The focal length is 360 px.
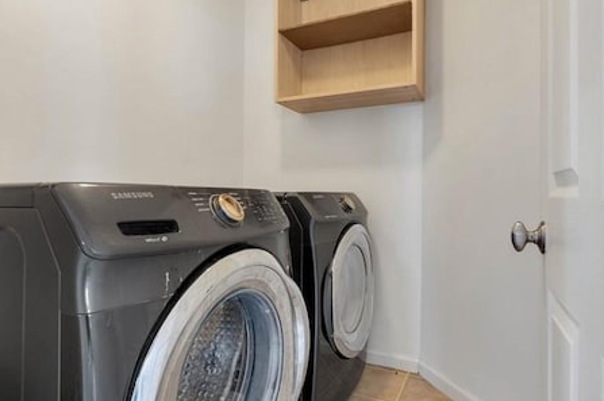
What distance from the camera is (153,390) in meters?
0.60

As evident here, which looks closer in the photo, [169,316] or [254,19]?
[169,316]

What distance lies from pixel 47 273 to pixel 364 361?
1.63m

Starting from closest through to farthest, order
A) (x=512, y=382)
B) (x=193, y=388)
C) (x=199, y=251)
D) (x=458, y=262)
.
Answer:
(x=199, y=251) → (x=193, y=388) → (x=512, y=382) → (x=458, y=262)

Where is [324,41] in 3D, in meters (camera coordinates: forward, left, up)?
(1.98, -0.13, 0.88)

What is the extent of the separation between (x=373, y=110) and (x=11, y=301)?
172 centimetres

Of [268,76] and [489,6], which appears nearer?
[489,6]

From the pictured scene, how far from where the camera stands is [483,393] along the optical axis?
1.47 meters

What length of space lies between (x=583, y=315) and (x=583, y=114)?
0.93 feet

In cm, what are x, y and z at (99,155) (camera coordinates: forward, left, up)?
(147, 79, 18)

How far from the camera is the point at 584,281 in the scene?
0.49 metres

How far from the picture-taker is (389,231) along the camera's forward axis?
1.94 m

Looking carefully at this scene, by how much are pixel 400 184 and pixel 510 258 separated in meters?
0.70

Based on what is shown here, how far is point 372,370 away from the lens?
1935 millimetres

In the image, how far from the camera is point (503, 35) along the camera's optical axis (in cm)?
132

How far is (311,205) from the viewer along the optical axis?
1.37 metres

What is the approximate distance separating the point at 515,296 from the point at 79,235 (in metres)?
1.38

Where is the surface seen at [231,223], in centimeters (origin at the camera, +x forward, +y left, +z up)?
(78, 15, -5)

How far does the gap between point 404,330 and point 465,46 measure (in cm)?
141

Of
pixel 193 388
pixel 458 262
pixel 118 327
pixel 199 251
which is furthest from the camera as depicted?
pixel 458 262

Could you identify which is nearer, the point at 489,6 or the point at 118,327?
the point at 118,327

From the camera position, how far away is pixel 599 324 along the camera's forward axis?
0.44m

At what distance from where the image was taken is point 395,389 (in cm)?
174
